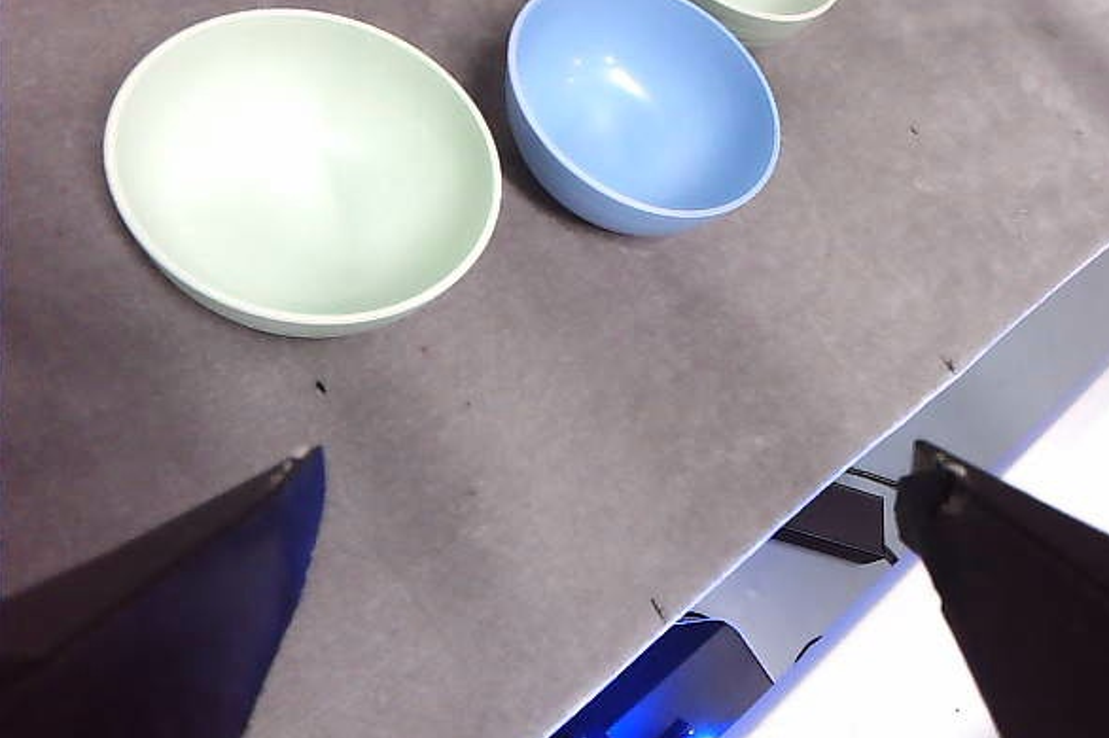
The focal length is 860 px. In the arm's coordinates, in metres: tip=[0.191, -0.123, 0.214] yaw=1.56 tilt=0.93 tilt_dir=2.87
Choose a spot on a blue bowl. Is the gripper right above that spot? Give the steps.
Blue bowl: at (642, 101)
Where the gripper would land: (423, 664)
Offset right in the image ≈ 0.082 m
Offset up in the image ≈ 0.278 m
Image right, in the arm's axes = (cos(yaw), sin(yaw)) = (cos(1.56), sin(1.56)) = (0.011, 1.000)
Image up, in the arm's axes = (-sin(yaw), cos(yaw)) = (-1.000, 0.011)
Move = offset right × image right + offset up × image up = 0.082 × (0.011, 1.000) + 0.278 × (-1.000, 0.011) = (-0.277, 0.085) m
New position = tip + move = (0.191, -0.123) + (-0.277, 0.085) = (-0.086, -0.038) m
Length of the move = √((-0.277)² + 0.085²) = 0.290 m
Lined up (within 0.02 m)? 0.290 ≥ 0.02, so no
